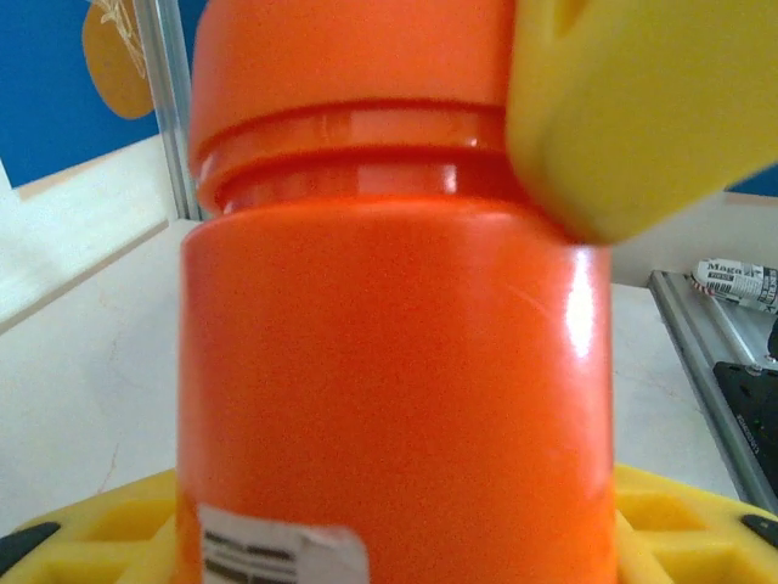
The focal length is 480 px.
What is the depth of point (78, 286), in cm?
58.3
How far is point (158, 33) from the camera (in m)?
0.66
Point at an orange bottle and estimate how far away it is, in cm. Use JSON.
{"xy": [389, 365], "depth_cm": 4.9}
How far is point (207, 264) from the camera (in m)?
0.06
